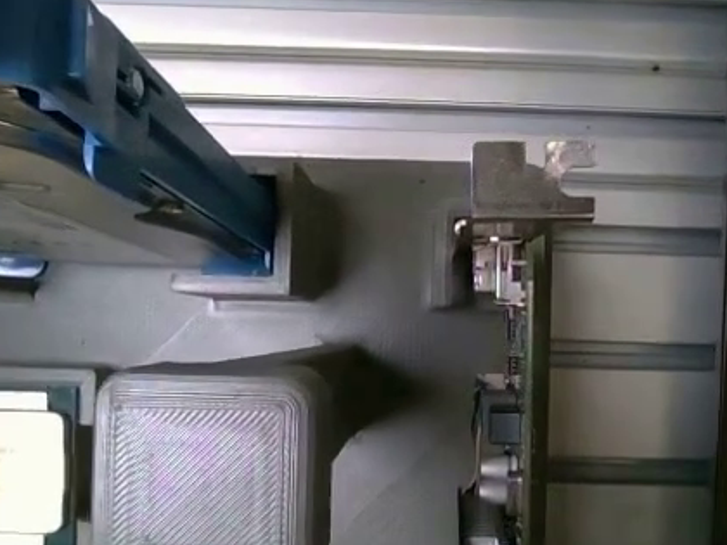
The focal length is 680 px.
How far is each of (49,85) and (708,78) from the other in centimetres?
21.2

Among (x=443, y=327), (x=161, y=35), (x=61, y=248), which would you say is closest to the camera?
(x=61, y=248)

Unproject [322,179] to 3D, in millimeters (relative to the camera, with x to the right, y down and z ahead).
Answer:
(-13, -30, 228)

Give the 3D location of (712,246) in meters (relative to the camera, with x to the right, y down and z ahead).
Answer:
(0.116, -0.009, 0.217)

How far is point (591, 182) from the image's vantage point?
223 millimetres

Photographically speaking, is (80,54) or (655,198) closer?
(80,54)

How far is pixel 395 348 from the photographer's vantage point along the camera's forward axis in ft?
0.722

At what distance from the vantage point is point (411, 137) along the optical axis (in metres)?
0.231

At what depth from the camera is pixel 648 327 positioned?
21.7 cm

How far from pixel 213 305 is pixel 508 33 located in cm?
13.3

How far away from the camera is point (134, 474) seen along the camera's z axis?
83 millimetres

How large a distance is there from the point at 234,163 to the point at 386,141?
87 mm

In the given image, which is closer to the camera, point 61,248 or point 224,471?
point 224,471

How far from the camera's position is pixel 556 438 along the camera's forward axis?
217mm

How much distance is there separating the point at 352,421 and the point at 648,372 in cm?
9.9

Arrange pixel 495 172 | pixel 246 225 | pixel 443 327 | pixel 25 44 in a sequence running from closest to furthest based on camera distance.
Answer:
pixel 25 44, pixel 495 172, pixel 246 225, pixel 443 327

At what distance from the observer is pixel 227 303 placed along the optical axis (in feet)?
0.741

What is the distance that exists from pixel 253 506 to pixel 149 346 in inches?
6.16

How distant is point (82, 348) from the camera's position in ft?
0.751

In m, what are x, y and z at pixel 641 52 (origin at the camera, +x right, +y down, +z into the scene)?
(0.093, -0.074, 0.226)

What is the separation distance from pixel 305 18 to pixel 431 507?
0.168 m

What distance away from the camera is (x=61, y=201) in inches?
5.07

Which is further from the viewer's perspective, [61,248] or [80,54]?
[61,248]
